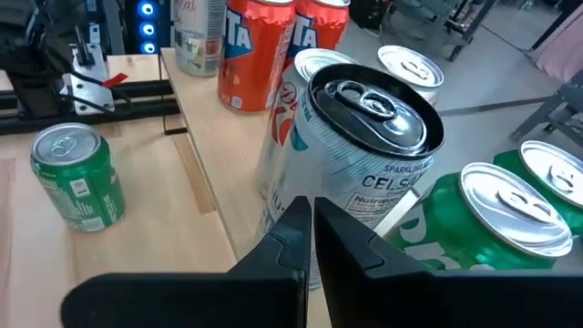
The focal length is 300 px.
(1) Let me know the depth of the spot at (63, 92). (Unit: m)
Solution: approx. 0.417 meters
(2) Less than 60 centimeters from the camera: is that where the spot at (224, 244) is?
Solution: yes
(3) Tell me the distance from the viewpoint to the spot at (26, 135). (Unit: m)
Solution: approx. 0.408 meters
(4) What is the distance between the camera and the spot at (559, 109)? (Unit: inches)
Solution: approx. 89.4 inches
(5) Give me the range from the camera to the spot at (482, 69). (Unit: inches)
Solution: approx. 123.4 inches
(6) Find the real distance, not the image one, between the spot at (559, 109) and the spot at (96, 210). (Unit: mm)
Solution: approx. 3051 millimeters
